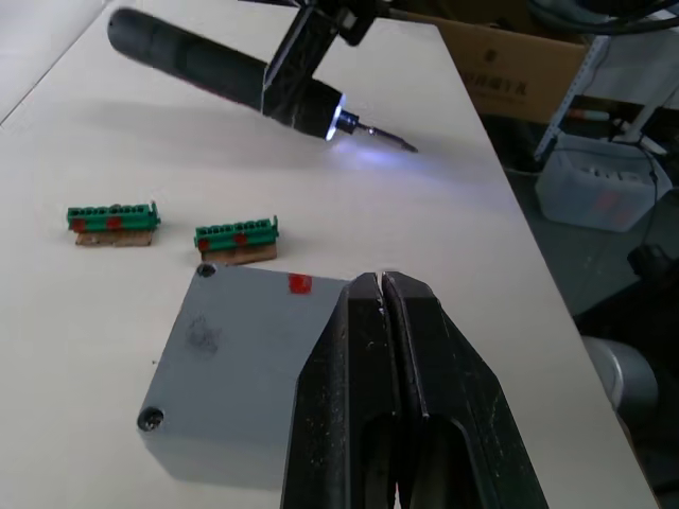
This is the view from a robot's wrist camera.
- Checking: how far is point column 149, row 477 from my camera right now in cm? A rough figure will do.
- 17 cm
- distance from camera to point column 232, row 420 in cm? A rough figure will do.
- 14 cm
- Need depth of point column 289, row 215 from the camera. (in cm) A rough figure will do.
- 28 cm
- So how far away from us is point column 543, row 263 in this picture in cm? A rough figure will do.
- 28 cm
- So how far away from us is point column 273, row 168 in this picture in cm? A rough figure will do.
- 31 cm
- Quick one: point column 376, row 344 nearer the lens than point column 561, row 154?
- Yep
